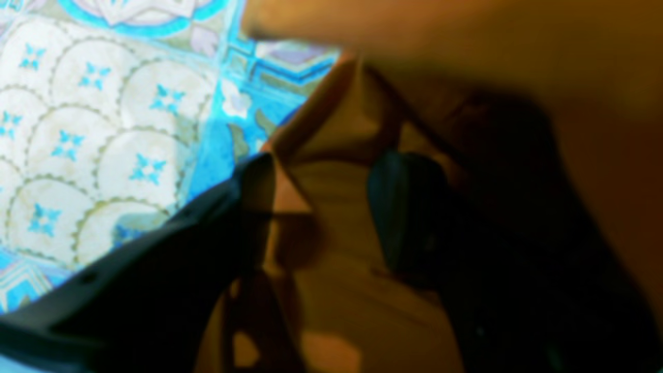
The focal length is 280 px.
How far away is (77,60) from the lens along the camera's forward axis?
91 millimetres

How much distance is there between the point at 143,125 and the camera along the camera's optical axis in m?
0.095

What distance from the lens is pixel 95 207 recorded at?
3.68 inches

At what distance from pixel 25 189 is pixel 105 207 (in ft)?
0.082

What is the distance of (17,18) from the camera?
0.289 feet

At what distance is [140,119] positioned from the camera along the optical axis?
9.4cm

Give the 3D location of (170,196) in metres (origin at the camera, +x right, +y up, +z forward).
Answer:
(-0.057, -0.002, 0.096)

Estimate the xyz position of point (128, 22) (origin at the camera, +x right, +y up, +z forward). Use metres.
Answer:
(-0.069, 0.056, 0.092)

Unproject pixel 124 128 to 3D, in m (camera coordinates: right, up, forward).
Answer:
(-0.071, 0.020, 0.094)

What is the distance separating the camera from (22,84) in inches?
3.47

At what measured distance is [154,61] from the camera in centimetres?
9.4

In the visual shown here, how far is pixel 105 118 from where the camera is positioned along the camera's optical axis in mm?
93

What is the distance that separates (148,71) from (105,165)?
35 millimetres

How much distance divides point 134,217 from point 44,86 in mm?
51

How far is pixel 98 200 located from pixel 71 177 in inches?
0.44

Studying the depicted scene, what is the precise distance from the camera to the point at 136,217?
3.75 inches

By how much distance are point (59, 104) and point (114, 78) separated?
0.062ft
